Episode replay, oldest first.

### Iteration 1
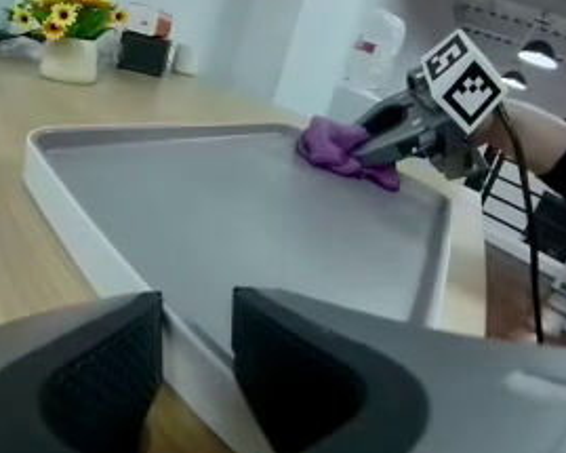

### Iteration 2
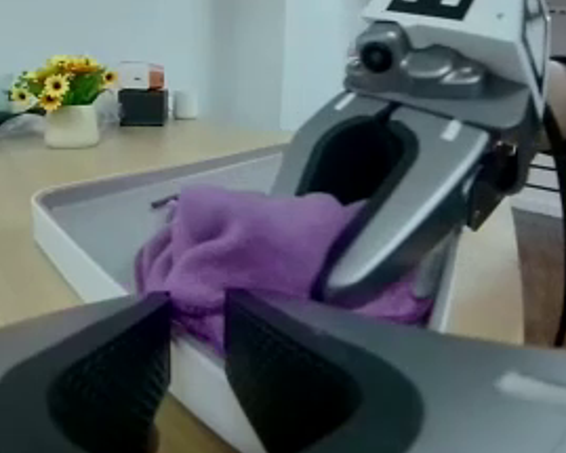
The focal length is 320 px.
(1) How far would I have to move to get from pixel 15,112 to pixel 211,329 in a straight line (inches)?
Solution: 29.1
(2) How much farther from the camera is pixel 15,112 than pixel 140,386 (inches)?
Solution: 16.7
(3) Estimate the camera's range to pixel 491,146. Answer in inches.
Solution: 5.3
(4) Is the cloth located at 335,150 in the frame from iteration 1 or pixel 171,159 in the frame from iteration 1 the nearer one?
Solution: pixel 171,159 in the frame from iteration 1
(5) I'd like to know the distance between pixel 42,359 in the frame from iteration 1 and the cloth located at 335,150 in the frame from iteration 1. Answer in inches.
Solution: 14.2
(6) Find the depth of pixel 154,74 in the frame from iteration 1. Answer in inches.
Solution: 26.7
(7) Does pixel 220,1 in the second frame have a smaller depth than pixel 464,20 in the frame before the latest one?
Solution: Yep.
